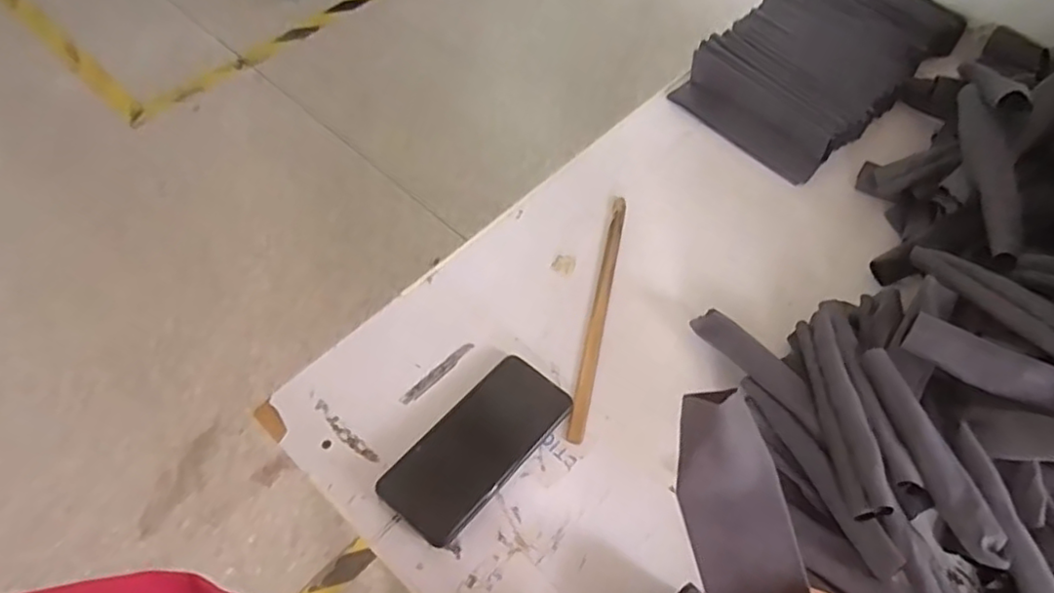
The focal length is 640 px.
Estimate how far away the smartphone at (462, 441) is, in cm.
54.4
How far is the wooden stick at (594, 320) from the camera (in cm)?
61.7
